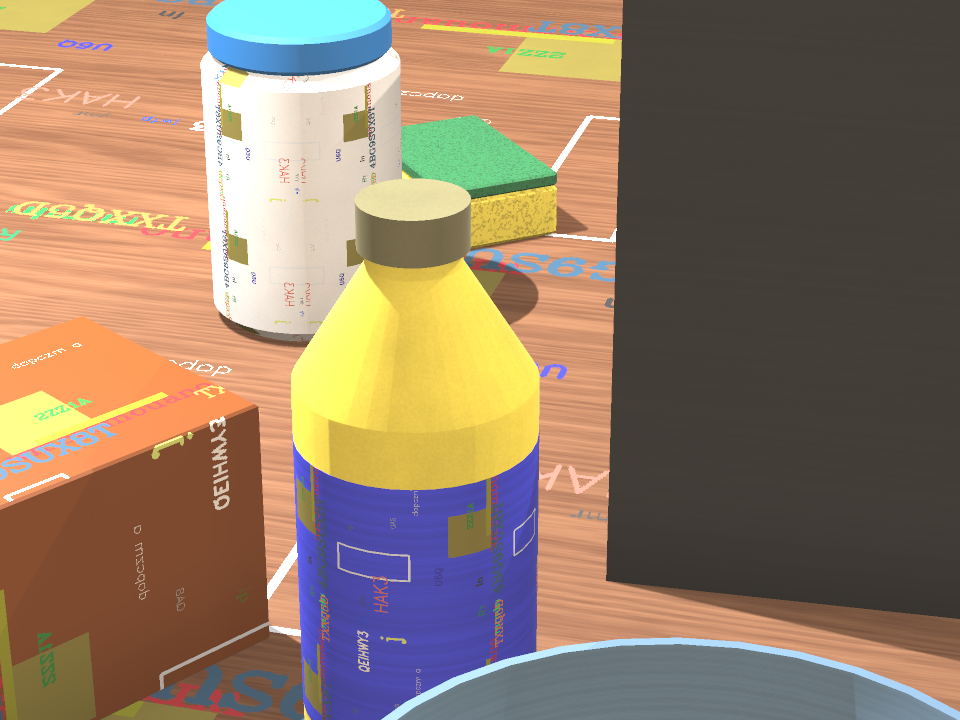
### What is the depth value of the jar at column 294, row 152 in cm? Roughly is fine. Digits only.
84

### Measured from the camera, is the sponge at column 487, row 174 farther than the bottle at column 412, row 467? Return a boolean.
true

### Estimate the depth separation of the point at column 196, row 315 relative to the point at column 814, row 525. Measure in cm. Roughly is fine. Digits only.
21

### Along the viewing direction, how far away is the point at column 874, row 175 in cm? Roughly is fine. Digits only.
64

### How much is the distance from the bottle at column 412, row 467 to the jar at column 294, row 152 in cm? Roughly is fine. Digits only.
30

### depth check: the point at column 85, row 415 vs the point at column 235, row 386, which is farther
point at column 235, row 386

